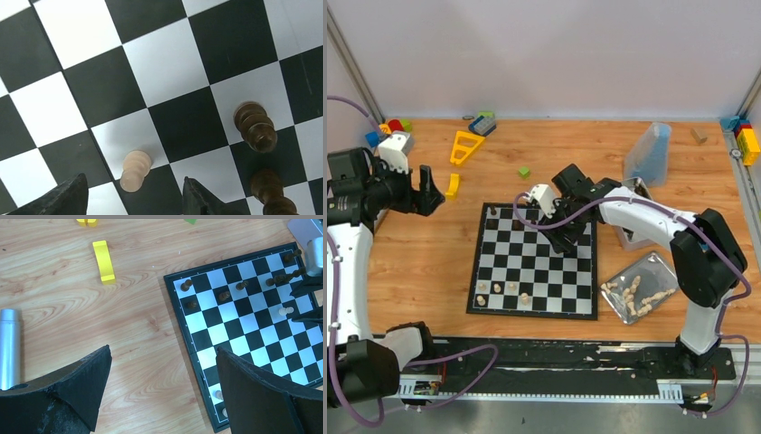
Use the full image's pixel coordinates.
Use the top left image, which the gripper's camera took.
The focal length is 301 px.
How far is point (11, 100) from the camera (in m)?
0.174
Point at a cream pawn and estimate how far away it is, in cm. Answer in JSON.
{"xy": [135, 170], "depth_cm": 16.2}
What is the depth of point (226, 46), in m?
0.149
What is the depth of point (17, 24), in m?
0.158
